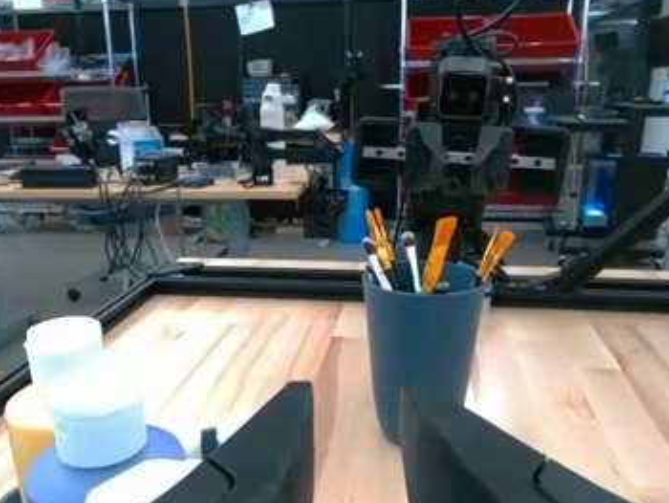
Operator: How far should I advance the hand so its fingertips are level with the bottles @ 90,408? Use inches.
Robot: 4.1 inches
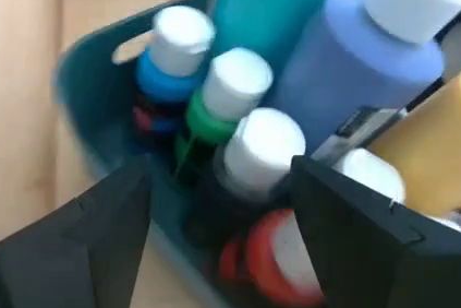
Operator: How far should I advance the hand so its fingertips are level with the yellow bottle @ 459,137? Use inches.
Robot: 0.8 inches
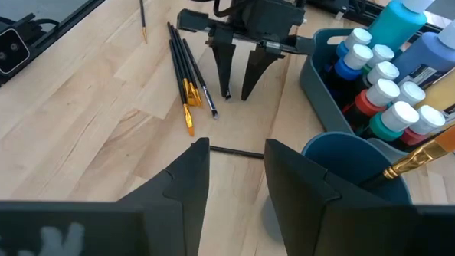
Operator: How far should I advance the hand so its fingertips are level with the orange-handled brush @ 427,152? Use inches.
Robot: 2.0 inches
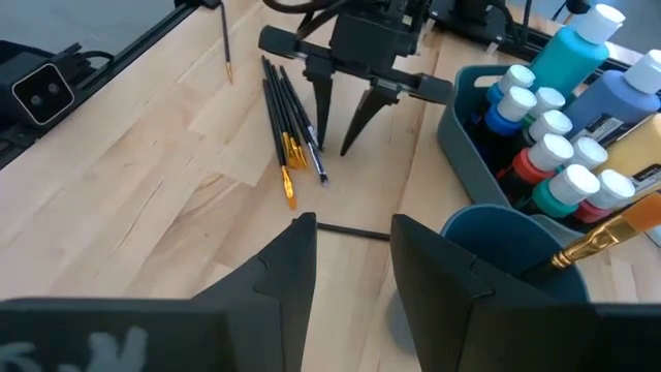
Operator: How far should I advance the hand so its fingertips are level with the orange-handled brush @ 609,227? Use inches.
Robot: 2.0 inches
